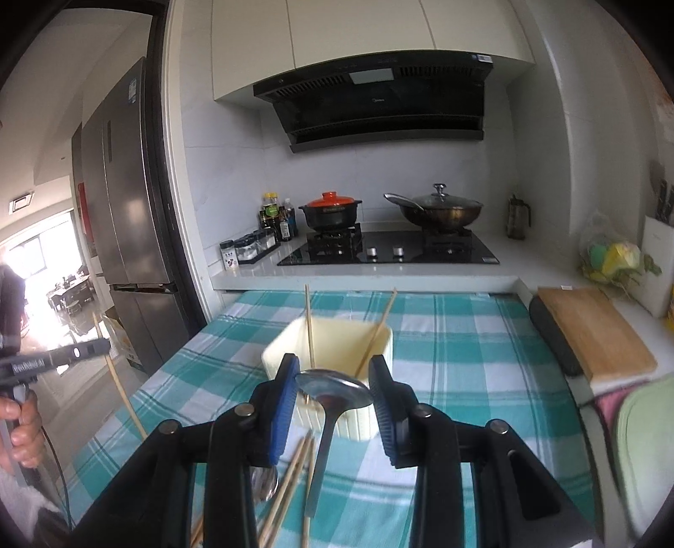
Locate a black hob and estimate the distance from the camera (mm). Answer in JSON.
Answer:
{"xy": [391, 252], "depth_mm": 891}

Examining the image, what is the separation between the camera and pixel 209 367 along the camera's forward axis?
50.4 cm

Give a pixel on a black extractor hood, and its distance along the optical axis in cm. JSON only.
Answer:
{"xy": [379, 109], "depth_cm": 91.4}

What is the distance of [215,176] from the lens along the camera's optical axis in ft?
3.005

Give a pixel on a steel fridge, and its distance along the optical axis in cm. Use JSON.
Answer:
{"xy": [122, 219], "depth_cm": 89.1}

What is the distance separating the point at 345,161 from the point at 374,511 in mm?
1289

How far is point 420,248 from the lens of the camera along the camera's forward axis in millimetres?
906

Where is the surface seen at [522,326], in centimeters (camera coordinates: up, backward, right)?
(-11.6, -49.0, 43.9)

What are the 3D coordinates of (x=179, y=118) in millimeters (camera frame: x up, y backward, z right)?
(565, -676, -552)

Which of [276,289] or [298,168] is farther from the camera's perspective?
[298,168]

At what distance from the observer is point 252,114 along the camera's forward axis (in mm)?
1114

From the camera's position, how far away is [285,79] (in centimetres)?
75.8

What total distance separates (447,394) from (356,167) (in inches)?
42.98

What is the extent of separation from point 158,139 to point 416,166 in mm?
1085

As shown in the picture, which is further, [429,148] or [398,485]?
[429,148]

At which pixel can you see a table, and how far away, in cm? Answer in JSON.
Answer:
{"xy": [464, 337], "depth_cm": 50.2}

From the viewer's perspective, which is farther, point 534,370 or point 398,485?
point 534,370

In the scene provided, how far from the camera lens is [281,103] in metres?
0.935

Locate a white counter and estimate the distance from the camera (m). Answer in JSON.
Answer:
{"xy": [362, 274], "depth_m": 0.758}

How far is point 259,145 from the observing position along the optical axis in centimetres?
121.7

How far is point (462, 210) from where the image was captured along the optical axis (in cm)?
78.0

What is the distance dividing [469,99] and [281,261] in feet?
3.314
